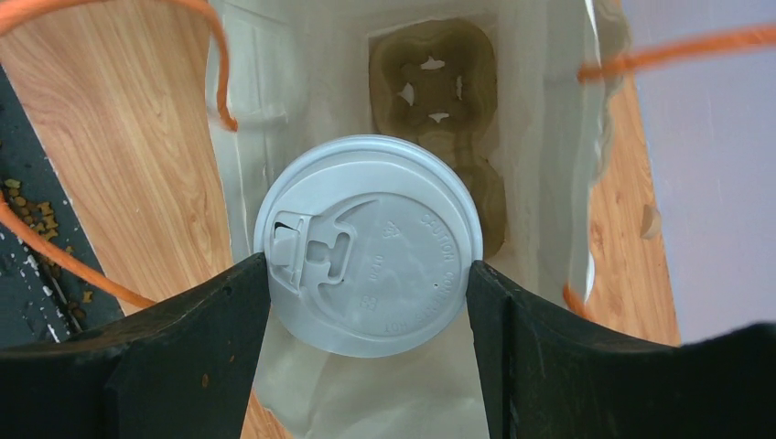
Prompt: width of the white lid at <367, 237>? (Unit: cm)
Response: 7.7 centimetres

